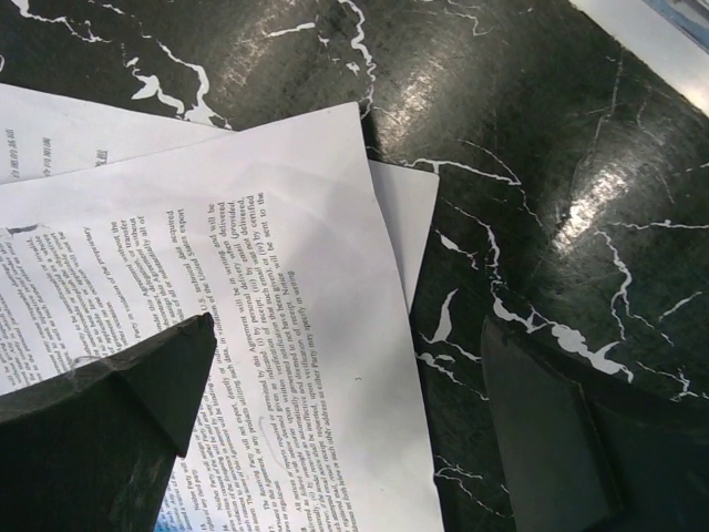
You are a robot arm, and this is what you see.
What depth would a depth sensor at the camera report for the point at (469,109)? (in centimetres) Reply in plain English.
Answer:
The range from the camera to the point at (469,109) is 16.1 cm.
in the picture how much farther away the point at (219,317) is than the point at (300,183)
(in centimetres) Reply in plain English.
Answer:
Subtracting the depth of the point at (300,183) from that of the point at (219,317) gives 3.3 cm.
Distance from camera to the point at (289,261): does it exceed 39 cm?
Answer:
No.
How far off is the point at (485,54) from whoever took this picture? (in centimetres) Reply in plain English.
Answer:
By my estimate, the point at (485,54) is 15.6 cm from the camera.
From where this photo was taken, how far away is the point at (500,302)? (in centimetres) Reply in plain English.
Answer:
Looking through the camera, the point at (500,302) is about 17.7 cm away.
How far away from the viewer does the point at (491,141) sit? (in centimetres) Reply in plain English.
Answer:
The range from the camera to the point at (491,141) is 16.2 cm.
How far is the point at (469,109) to the point at (500,302)? (in centimetres) Reply in plain English.
Answer:
The real-world distance between the point at (469,109) and the point at (500,302) is approximately 7.0 cm.
